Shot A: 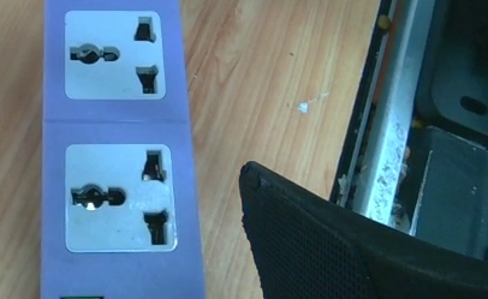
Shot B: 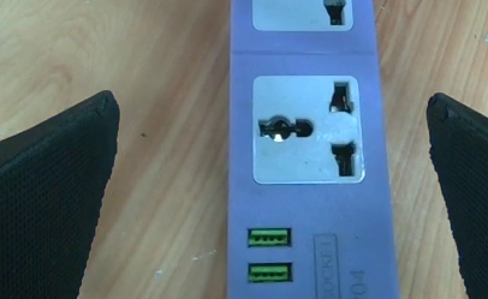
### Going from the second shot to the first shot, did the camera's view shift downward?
No

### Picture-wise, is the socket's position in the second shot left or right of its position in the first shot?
Right

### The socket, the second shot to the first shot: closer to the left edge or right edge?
Left edge

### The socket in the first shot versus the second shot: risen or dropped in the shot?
Dropped

